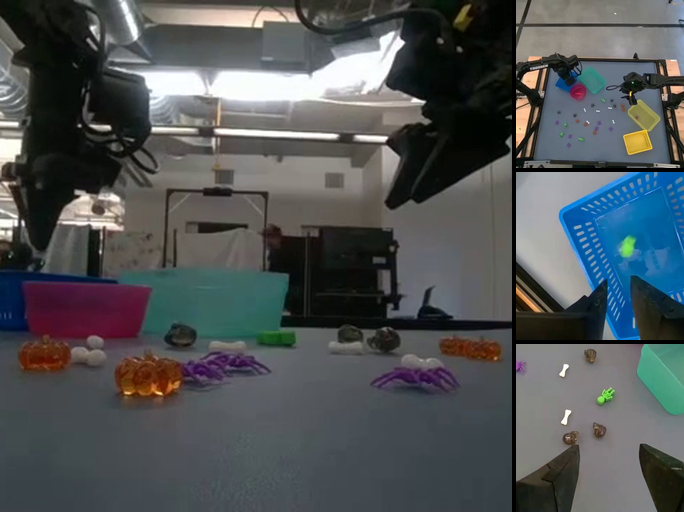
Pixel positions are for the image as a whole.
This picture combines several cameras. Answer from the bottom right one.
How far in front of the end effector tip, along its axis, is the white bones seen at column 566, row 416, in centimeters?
Approx. 13.2 cm.
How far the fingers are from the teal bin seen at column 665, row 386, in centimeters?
The fingertips are 16.9 cm from the teal bin seen at column 665, row 386.
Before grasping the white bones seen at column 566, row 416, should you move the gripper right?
No.
